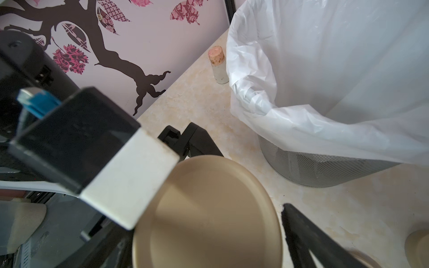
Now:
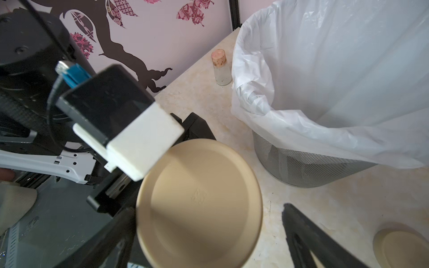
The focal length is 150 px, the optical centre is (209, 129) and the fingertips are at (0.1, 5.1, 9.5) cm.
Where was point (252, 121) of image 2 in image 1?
[253, 122]
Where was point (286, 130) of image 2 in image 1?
[293, 130]
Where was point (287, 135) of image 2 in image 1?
[295, 136]
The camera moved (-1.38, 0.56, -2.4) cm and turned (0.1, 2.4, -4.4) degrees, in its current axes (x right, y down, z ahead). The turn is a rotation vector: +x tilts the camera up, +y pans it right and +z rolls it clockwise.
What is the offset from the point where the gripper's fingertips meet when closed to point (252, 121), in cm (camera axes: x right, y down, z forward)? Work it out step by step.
In image 1: (253, 122)
Lens distortion: small
Corrected for the turn = (253, 122) rotated by (-0.1, -2.4, 4.4) degrees = (247, 125)
Disparity in x = 247 - 252 = -5 px, too small to triangulate
Estimated depth ≈ 19.3 cm
Right of the camera = (x - centre x) × depth / focal length = (252 - 209) × 19.3 / 150 = 5.5 cm
Down from the camera = (y - centre y) × depth / focal length = (121 - 129) × 19.3 / 150 = -1.0 cm
Offset = (right, down, depth) - fingertips = (5.5, -1.0, 19.3) - (0.1, 5.1, 9.5) = (5.4, -6.1, 9.8) cm
Between the fingers? no
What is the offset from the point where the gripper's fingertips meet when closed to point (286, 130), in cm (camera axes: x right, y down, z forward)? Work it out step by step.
In image 1: (293, 130)
Lens distortion: small
Corrected for the turn = (293, 130) rotated by (-0.1, -2.4, 4.4) degrees = (285, 136)
Disparity in y = 136 - 130 = 6 px, too small to triangulate
Estimated depth ≈ 15.1 cm
Right of the camera = (x - centre x) × depth / focal length = (286 - 209) × 15.1 / 150 = 7.8 cm
Down from the camera = (y - centre y) × depth / focal length = (130 - 129) × 15.1 / 150 = 0.1 cm
Offset = (right, down, depth) - fingertips = (7.8, 0.1, 15.1) - (0.1, 5.1, 9.5) = (7.7, -5.0, 5.6) cm
Between the fingers? no
